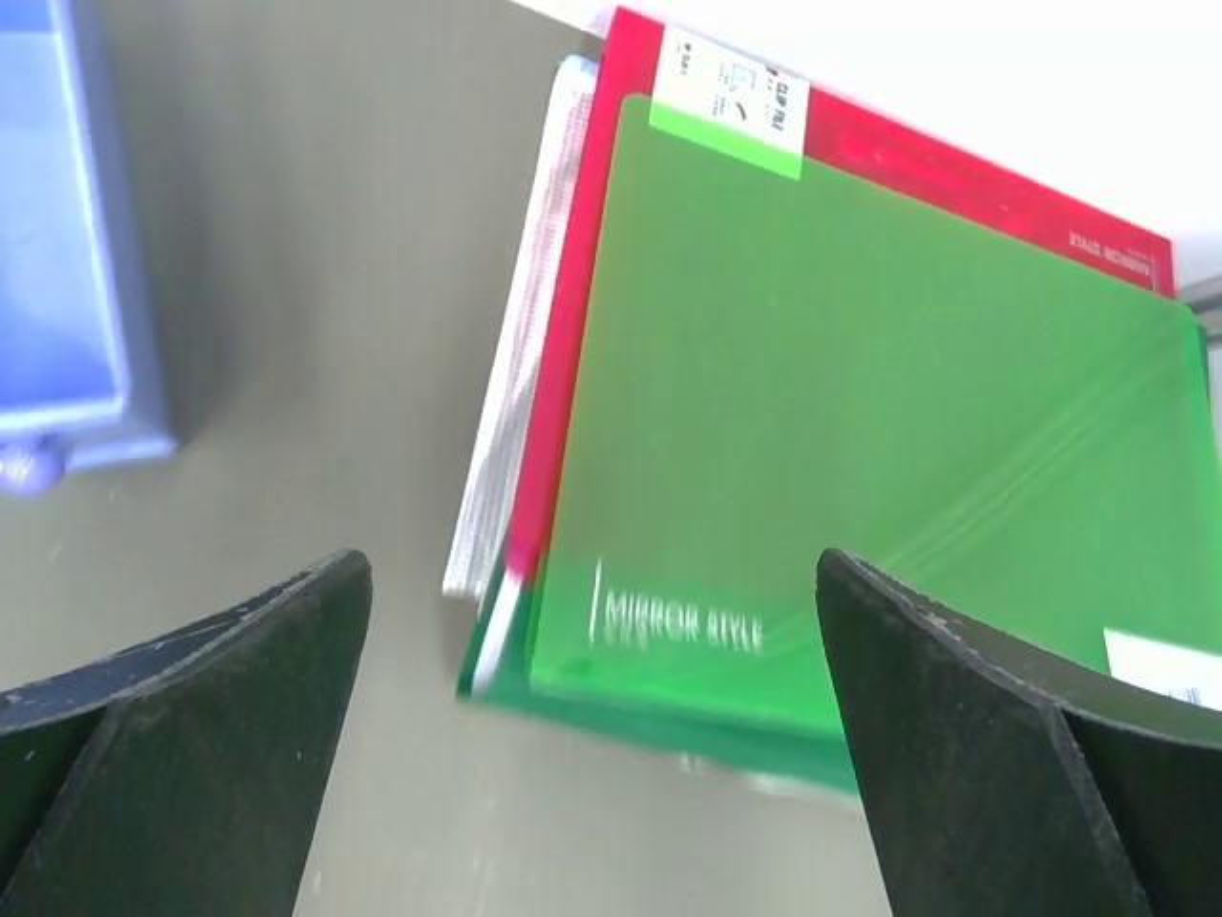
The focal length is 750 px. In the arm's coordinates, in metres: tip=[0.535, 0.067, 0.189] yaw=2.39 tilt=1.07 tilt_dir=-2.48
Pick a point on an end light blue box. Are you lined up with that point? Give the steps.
End light blue box: pixel (79, 325)
Spot straight below the gripper: (523, 575)
Offset right in the image ≈ -0.153 m
Offset up in the image ≈ 0.091 m
Image right, in the arm's axes = (cos(yaw), sin(yaw)) = (cos(2.39), sin(2.39)) = (-0.731, 0.683)
Image up, in the arm's axes = (-sin(yaw), cos(yaw)) = (-0.683, -0.731)
Move = offset right * image right + offset up * image up = -0.153 * (-0.731, 0.683) + 0.091 * (-0.683, -0.731) = (0.050, -0.171) m
New position = tip + move = (0.535, 0.067) + (0.050, -0.171) = (0.585, -0.104) m
Length of the move = sqrt(0.050^2 + (-0.171)^2) = 0.178 m
Lined up (within 0.02 m)? 0.178 >= 0.02, so no
